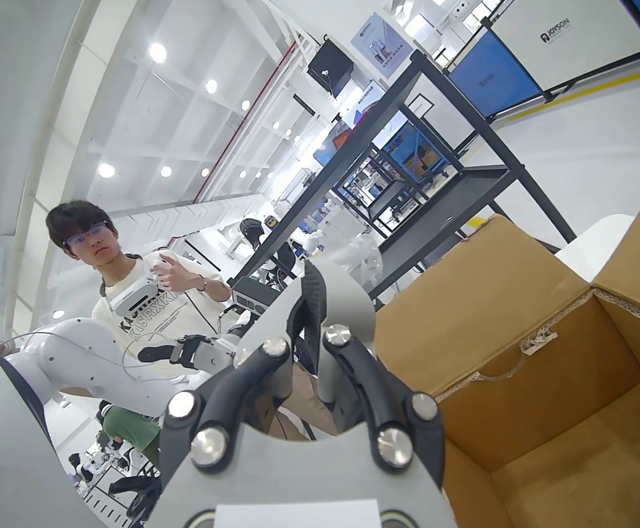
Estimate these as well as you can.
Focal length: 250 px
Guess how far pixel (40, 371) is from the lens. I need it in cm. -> 34.9 centimeters
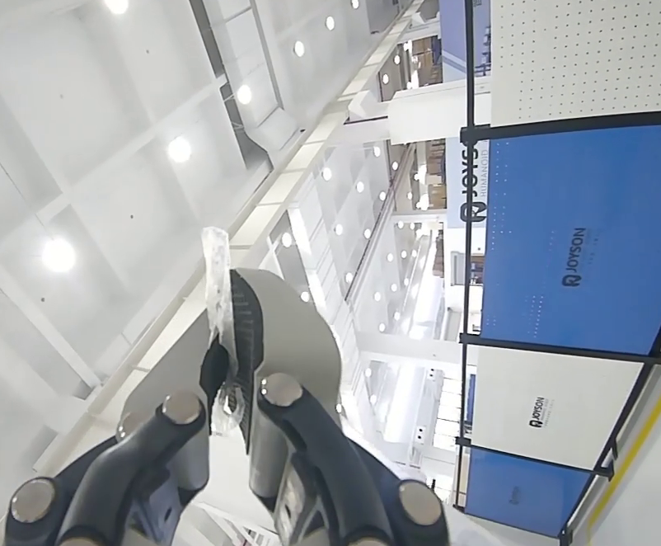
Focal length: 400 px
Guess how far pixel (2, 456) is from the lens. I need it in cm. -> 324.5 centimeters
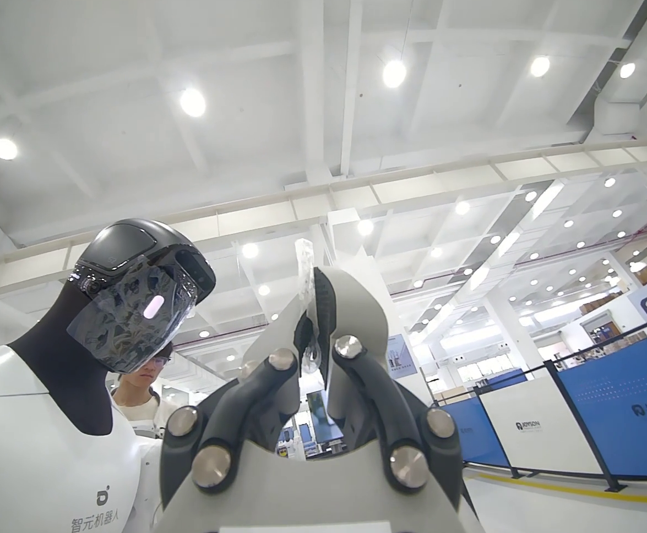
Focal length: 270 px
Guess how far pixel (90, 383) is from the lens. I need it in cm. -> 34.6 centimeters
